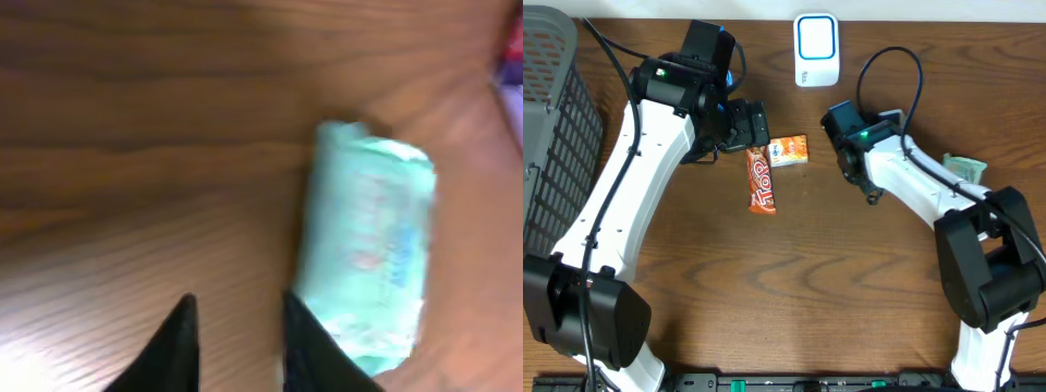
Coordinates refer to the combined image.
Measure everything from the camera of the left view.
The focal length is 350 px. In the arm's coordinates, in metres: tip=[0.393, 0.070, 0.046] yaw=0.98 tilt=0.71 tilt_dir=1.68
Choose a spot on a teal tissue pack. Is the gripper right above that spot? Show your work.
Teal tissue pack: pixel (366, 239)
Going straight down, the gripper lands at: (159, 284)
Gap right in the image ≈ 0.098 m
Gap up in the image ≈ 0.014 m
Image right, in the arm's axes = (cos(yaw), sin(yaw)) = (cos(0.98), sin(0.98)) = (0.557, 0.830)
Image up, in the arm's axes = (-sin(yaw), cos(yaw)) = (-0.830, 0.557)
Move = gap right * image right + gap up * image up = 0.098 * (0.557, 0.830) + 0.014 * (-0.830, 0.557) = (0.043, 0.089) m
Goal = tip + move = (0.393, 0.070) + (0.043, 0.089) = (0.436, 0.159) m
Length of the move = sqrt(0.043^2 + 0.089^2) = 0.099 m
Lined up (within 0.02 m)? 0.099 >= 0.02, so no
